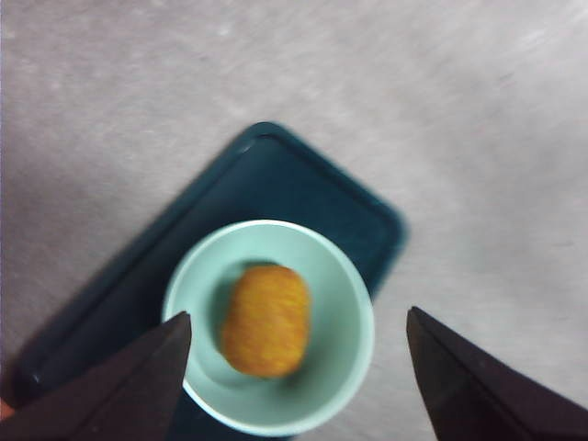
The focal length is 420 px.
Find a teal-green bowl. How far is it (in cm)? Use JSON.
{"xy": [341, 368], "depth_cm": 25.8}
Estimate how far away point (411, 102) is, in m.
0.414
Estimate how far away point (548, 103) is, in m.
0.463
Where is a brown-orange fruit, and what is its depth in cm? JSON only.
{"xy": [265, 322], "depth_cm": 26.0}
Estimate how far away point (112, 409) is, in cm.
8.1
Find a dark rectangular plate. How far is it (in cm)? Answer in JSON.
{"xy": [265, 175], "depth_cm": 34.2}
